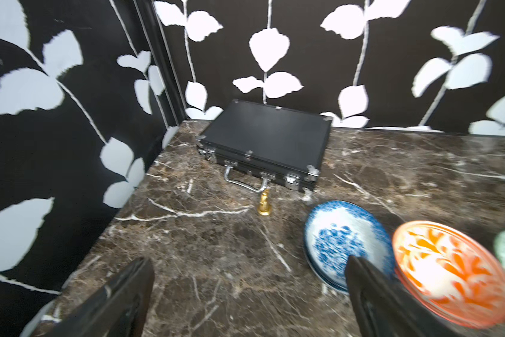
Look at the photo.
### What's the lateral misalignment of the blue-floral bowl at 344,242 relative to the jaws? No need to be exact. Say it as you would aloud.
Fifteen centimetres right.

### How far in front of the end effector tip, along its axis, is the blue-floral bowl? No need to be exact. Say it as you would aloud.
Sixteen centimetres.

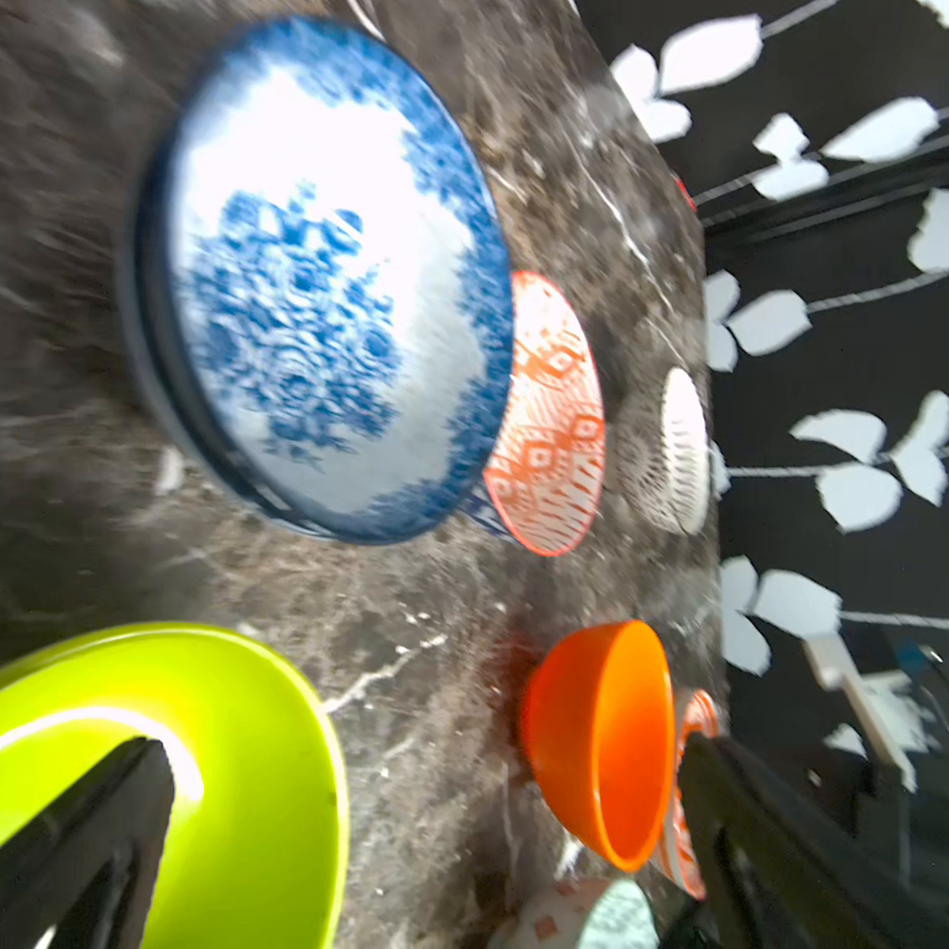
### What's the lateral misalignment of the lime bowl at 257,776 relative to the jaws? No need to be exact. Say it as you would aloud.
Five centimetres left.

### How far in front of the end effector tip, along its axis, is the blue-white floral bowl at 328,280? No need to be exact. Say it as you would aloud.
Twelve centimetres.

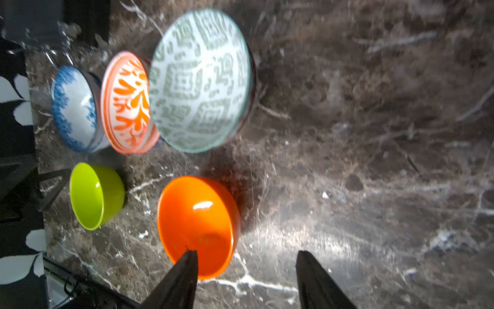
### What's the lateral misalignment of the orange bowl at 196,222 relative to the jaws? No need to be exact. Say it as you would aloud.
Seven centimetres left.

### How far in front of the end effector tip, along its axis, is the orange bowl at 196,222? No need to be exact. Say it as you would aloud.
Twelve centimetres.

